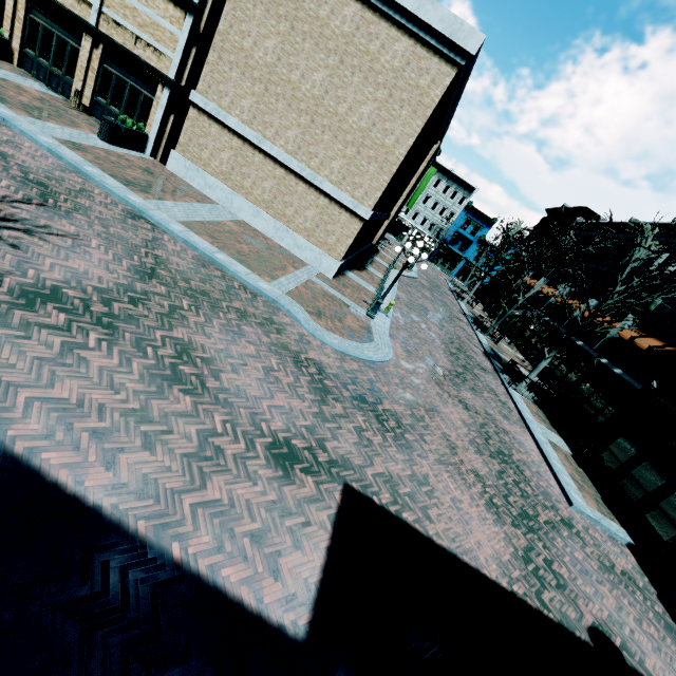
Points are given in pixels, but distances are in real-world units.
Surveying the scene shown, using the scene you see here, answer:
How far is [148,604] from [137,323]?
15.6ft

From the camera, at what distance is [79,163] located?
10.8 meters

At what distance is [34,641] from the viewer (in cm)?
280

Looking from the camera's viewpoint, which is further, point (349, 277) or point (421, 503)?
point (349, 277)

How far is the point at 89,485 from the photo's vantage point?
3.92 meters

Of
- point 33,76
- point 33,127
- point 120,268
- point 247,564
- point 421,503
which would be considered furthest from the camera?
point 33,76

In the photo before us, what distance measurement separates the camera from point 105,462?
4.21 meters

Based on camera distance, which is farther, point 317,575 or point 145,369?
point 145,369

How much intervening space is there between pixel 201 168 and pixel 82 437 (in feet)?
48.9

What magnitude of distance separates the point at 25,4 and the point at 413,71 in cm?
1730

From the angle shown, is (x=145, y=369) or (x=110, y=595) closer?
(x=110, y=595)

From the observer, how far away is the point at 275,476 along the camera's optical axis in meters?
5.43

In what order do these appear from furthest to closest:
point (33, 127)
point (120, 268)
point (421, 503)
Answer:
1. point (33, 127)
2. point (120, 268)
3. point (421, 503)

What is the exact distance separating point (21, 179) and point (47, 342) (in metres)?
6.28

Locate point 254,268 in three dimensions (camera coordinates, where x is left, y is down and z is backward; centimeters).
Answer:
(292, -241, -1176)

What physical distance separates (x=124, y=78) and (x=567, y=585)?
77.9 feet

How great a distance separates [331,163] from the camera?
14492 millimetres

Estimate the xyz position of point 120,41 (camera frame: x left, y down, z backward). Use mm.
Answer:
(9342, -12751, -14547)

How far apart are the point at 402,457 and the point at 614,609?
572cm

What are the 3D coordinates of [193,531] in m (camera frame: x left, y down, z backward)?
(1.76, 2.37, -4.13)

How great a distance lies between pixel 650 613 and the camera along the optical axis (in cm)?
822

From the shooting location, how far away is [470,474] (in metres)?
8.83

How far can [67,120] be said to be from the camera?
13539mm
